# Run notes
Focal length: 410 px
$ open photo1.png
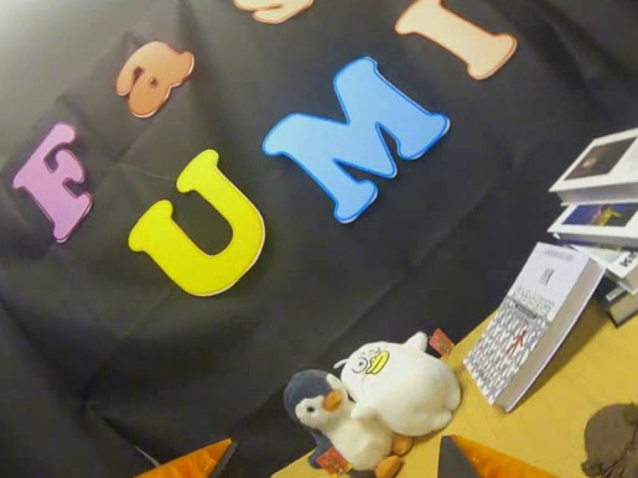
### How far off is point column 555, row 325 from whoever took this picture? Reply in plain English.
Seen from the camera, point column 555, row 325 lies at a depth of 17.3 inches.

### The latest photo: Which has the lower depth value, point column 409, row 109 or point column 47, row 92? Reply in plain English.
Of point column 409, row 109 and point column 47, row 92, the shallower in depth is point column 409, row 109.

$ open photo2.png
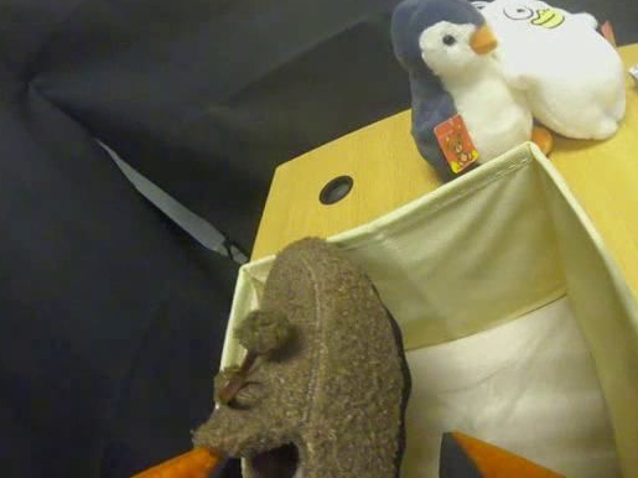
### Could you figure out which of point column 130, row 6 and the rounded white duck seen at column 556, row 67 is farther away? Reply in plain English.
Between the rounded white duck seen at column 556, row 67 and point column 130, row 6, the one that lies farther from the camera is point column 130, row 6.

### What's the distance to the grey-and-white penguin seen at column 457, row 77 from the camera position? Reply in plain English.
In this image, the depth of the grey-and-white penguin seen at column 457, row 77 is roughly 12.5 inches.

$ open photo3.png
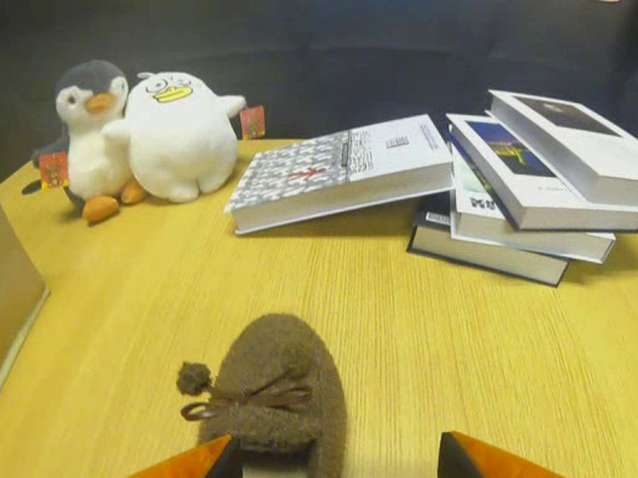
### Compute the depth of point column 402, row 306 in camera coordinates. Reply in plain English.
The depth of point column 402, row 306 is 13.7 inches.

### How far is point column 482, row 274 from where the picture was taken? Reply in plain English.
From the lens, point column 482, row 274 is about 14.6 inches away.

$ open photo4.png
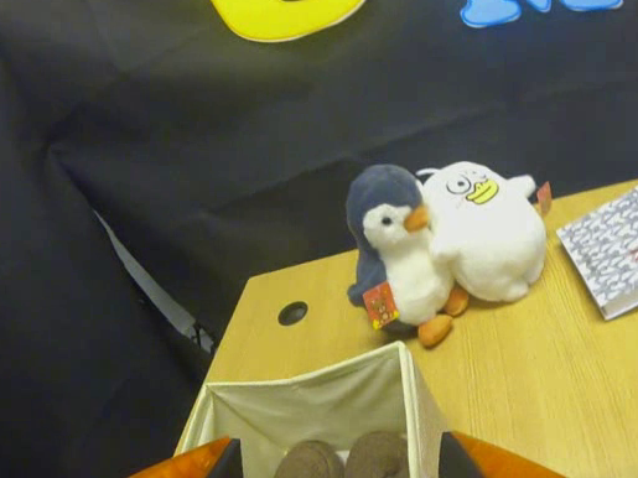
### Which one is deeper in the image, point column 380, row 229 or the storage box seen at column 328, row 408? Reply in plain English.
For the storage box seen at column 328, row 408 versus point column 380, row 229, the deeper object is point column 380, row 229.

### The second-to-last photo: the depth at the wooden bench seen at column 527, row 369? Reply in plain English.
The camera depth at the wooden bench seen at column 527, row 369 is 11.0 inches.

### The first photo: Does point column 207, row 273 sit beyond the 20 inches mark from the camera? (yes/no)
yes

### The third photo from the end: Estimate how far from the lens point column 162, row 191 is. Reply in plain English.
The range from the camera to point column 162, row 191 is 35.9 inches.

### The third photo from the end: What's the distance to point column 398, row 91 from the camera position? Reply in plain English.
The distance between the camera and point column 398, row 91 comes out to 26.5 inches.

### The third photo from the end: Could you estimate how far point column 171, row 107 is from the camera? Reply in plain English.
Point column 171, row 107 lies at roughly 28.4 inches from the camera.

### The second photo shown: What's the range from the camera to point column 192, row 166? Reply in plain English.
The distance from the camera to point column 192, row 166 is 33.0 inches.

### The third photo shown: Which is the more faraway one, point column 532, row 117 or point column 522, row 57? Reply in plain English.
Comparing how far point column 532, row 117 and point column 522, row 57 are from the camera, the farther is point column 522, row 57.

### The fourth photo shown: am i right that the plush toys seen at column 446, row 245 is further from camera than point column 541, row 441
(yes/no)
yes

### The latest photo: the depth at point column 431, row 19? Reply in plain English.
Point column 431, row 19 lies at roughly 23.5 inches from the camera.

